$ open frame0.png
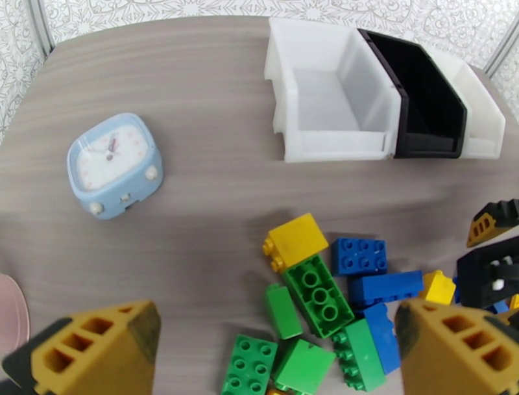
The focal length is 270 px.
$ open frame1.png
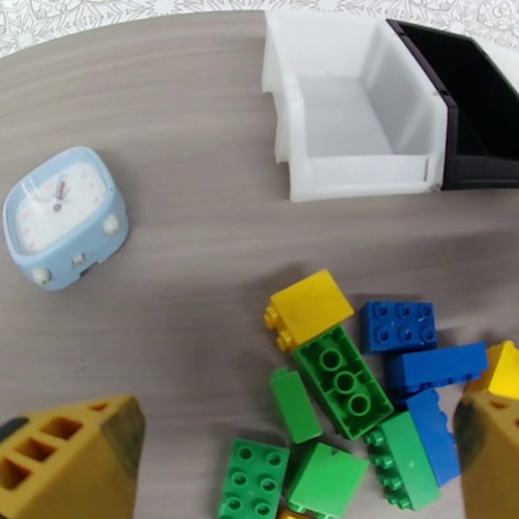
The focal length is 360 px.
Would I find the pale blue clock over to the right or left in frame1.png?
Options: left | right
left
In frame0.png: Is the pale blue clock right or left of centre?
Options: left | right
left
